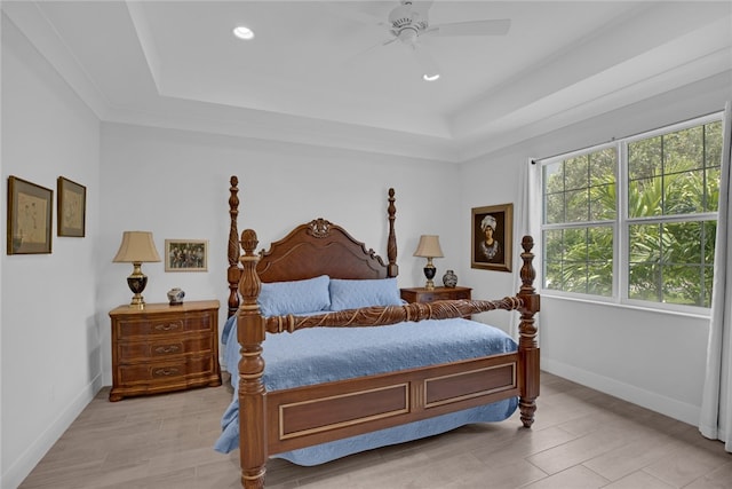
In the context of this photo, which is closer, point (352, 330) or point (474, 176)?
point (352, 330)

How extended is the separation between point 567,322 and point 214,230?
383 cm

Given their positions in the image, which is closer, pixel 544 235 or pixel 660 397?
pixel 660 397

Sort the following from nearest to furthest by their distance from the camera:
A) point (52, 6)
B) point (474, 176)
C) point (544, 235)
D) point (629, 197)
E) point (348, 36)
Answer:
point (52, 6), point (348, 36), point (629, 197), point (544, 235), point (474, 176)

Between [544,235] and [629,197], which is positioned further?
[544,235]

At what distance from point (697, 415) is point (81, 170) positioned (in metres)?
5.25

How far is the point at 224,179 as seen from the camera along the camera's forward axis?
409 cm

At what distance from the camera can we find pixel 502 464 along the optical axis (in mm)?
2346

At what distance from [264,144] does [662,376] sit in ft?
14.3

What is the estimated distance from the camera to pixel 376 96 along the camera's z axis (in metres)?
4.09

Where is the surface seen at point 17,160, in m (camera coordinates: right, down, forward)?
(-2.02, -0.48, 2.18)

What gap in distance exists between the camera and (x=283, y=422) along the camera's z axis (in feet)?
6.70

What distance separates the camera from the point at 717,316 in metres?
2.63

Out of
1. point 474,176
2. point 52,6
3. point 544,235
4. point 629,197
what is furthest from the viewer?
point 474,176

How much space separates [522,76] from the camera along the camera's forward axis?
3537mm

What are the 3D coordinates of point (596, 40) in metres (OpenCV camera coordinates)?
(1.76, -1.55, 2.87)

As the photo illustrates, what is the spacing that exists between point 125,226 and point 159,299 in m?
0.80

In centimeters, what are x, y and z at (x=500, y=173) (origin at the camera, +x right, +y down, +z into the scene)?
(168, -89, 472)

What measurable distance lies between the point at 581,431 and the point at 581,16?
9.76ft

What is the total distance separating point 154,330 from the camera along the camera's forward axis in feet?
11.1

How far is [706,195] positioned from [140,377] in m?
4.93

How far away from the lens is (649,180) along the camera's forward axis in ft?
10.8

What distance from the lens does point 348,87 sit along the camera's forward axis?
387 centimetres
